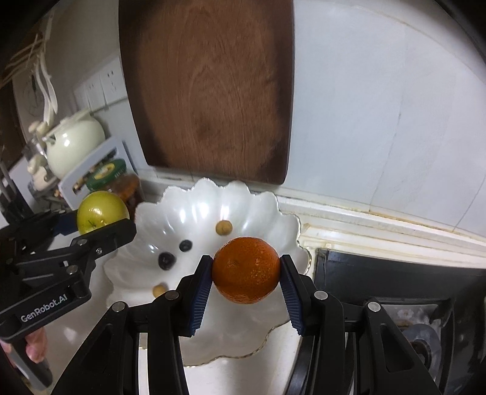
Suppose the frame gets spun around a half turn. Would the orange seen at <245, 265> then be to the left or right of the green fruit seen at <102, 207>? Left
In the camera view, does sliding the orange seen at <245, 265> toward the green fruit seen at <102, 207> mean moving it left or right? Left
